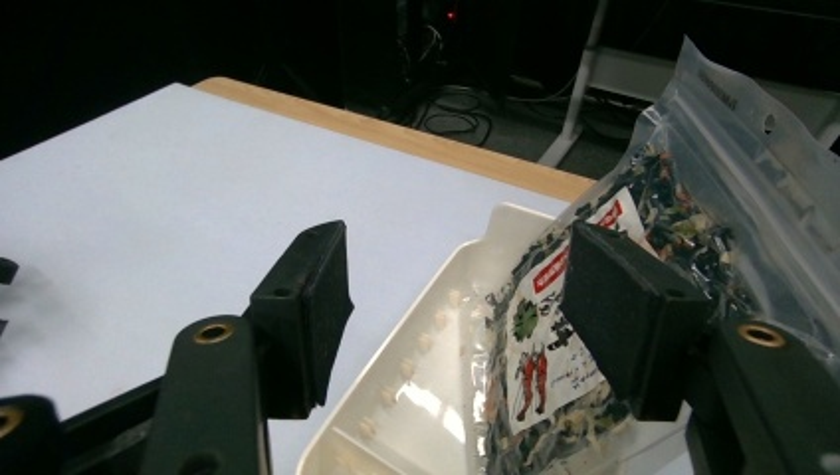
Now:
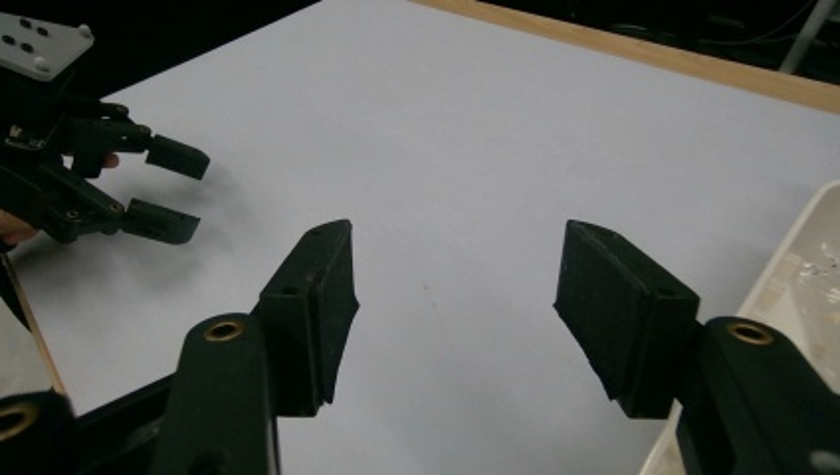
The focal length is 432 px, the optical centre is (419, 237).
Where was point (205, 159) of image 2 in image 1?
[13, 266]
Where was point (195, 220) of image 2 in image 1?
[3, 323]
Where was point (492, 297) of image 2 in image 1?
hidden
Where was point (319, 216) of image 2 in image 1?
[130, 303]
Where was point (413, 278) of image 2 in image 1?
hidden
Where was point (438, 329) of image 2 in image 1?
hidden
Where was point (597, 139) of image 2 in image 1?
[358, 216]
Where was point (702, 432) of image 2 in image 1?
on the gripper
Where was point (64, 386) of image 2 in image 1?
out of view
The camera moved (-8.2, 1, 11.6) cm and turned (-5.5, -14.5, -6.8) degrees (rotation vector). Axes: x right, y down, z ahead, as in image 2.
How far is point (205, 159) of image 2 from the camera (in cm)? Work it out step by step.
In image 1: (13, 266)
Lens distortion: small
With the camera's turn undone = (13, 266) rotated by (5.5, 14.5, 6.8) degrees = (183, 189)
Disparity in y = 189 − 159 = 30 px
Pixels from centre = 189 − 237 = -48 px
Depth = (focal length × move down − pixels from centre × move ahead) ÷ disparity = (432 × 1 − (-48) × 11.6) ÷ 30 = (432 − (-556.8)) ÷ 30 = 988.8 ÷ 30 = 33.0 cm
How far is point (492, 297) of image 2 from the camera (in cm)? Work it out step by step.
In image 1: hidden, so can't triangulate
Depth ≈ 25.3 cm
